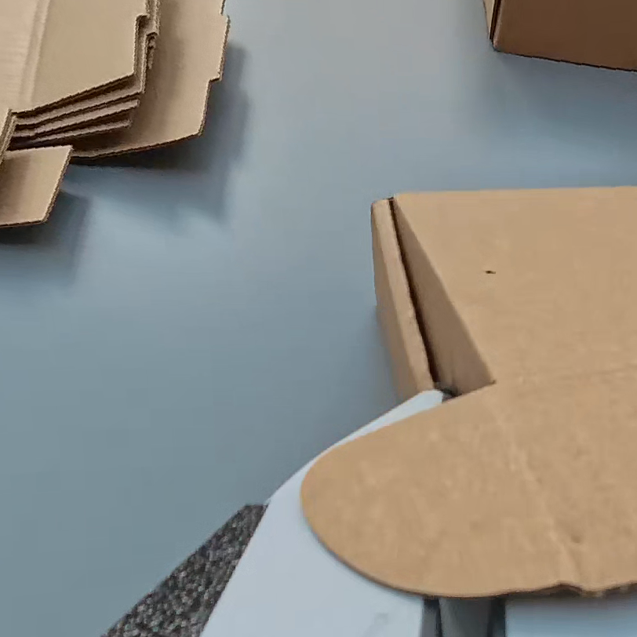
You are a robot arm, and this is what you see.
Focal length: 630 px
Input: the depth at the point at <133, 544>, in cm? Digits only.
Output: 16.9
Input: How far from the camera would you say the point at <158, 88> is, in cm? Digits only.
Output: 26.8
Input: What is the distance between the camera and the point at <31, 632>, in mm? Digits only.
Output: 156
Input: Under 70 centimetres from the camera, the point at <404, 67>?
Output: yep
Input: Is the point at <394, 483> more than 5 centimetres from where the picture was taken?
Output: yep
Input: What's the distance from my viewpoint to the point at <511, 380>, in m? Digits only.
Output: 0.097
